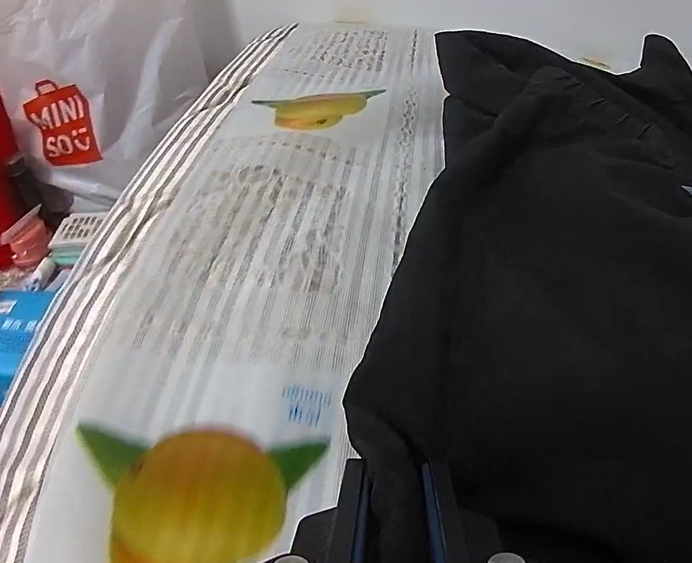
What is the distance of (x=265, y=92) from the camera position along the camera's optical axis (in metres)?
0.314

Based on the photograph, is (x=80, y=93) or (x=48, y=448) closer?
(x=48, y=448)

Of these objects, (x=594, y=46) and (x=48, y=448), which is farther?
(x=594, y=46)

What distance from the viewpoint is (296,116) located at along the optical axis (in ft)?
0.938

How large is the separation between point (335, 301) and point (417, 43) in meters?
0.314

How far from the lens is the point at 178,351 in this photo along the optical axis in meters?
0.167

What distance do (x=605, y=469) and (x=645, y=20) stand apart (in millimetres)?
484

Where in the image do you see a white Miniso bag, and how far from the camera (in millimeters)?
(87, 64), 367 millimeters

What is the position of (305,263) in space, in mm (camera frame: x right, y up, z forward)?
(-17, 7, 198)

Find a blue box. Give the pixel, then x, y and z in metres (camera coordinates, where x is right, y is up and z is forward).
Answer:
(5, 347), at (-0.266, -0.040, 0.305)

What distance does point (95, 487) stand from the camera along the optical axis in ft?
0.424

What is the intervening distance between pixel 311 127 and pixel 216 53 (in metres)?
0.297

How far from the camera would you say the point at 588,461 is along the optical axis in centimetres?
11.4

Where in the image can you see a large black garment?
[677,339]

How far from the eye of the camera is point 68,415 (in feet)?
0.483

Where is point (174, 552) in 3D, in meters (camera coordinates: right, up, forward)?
(-0.051, -0.075, 0.117)

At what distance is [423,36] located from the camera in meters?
0.413

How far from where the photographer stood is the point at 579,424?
120 mm

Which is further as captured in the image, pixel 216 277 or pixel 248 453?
pixel 216 277

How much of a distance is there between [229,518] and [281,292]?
3.48 inches
